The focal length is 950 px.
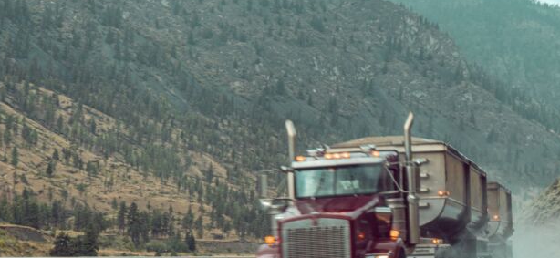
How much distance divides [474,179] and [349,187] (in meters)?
9.87

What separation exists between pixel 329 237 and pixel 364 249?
76cm

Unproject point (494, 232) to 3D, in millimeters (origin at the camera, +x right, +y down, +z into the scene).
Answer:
(7165, 3476, 31205)

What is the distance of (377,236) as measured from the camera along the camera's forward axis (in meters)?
17.3

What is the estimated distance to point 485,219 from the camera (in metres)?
28.4

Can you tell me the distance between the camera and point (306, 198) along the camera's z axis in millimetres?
18000

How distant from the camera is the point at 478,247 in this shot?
27.2 meters

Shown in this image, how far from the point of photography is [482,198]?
92.7 ft

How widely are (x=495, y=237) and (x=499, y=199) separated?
4.41 feet

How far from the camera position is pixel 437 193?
21741 mm

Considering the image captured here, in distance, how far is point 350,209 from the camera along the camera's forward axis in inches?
670

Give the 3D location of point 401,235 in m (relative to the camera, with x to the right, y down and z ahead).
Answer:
(2.33, 2.04, 18.03)

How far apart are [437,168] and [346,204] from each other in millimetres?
5328

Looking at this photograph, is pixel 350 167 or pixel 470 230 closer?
pixel 350 167

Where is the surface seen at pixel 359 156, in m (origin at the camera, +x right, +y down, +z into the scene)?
(1.55, 0.53, 18.43)

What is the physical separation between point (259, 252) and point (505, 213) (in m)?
19.3

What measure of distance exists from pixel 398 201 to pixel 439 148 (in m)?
4.68

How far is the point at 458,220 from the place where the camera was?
938 inches

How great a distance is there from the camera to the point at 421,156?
72.3ft
